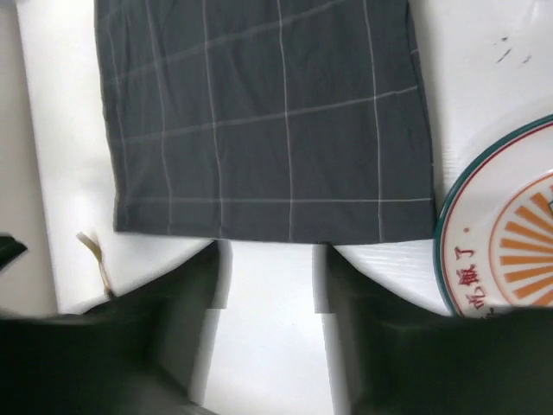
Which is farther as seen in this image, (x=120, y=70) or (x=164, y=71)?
(x=120, y=70)

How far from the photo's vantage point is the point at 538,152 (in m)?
0.230

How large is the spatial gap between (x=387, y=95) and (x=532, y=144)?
0.113 m

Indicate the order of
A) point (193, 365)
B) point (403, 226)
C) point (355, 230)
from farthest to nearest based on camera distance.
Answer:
1. point (355, 230)
2. point (403, 226)
3. point (193, 365)

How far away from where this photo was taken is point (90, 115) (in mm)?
558

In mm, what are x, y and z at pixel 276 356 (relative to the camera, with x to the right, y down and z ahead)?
(-9, 177, 395)

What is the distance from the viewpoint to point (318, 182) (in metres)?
0.334

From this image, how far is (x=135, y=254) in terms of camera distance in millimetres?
531

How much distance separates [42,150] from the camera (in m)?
0.676

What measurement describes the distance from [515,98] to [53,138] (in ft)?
2.400

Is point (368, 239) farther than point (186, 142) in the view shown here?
No

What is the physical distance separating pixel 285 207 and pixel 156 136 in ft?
0.739

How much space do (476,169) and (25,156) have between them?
81.1 cm

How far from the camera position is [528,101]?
238 millimetres

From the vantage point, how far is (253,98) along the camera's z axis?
364mm

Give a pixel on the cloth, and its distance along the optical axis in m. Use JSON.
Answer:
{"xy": [268, 112], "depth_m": 0.357}

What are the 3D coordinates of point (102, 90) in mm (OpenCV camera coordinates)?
(-286, -180, 528)

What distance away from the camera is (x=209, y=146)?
1.340 ft
